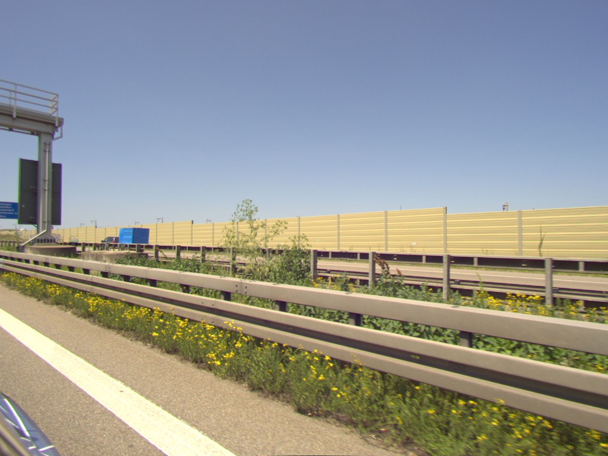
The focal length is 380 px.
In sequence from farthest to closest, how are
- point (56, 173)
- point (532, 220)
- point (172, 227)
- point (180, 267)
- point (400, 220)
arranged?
point (172, 227)
point (400, 220)
point (532, 220)
point (56, 173)
point (180, 267)

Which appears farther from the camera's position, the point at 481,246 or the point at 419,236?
the point at 419,236

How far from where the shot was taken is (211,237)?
48.3 m

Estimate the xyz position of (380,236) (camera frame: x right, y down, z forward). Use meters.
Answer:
(6.42, 0.72, 31.25)

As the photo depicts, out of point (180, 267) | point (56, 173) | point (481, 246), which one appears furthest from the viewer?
point (481, 246)

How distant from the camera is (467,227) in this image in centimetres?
2640

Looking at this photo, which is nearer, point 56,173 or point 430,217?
point 56,173

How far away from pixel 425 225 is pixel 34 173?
24.1 m

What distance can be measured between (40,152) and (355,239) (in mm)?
23151

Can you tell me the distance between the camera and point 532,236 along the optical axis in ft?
77.5

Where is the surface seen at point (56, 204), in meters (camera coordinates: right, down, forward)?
(-11.05, -1.03, 17.36)

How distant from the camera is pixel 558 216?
2269cm

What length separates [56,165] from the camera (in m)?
17.5

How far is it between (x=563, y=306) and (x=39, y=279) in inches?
445

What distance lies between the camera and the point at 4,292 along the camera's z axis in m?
9.87

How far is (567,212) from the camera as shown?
73.4 feet

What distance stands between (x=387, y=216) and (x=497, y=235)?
8604 millimetres

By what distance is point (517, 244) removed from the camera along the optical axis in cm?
2420

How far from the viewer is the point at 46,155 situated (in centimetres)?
1655

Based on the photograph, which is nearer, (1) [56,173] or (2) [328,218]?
(1) [56,173]

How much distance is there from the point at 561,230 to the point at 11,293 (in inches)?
1039

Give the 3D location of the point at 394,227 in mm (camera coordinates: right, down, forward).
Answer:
(7315, -26, 30401)

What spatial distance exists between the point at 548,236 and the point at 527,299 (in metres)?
22.0
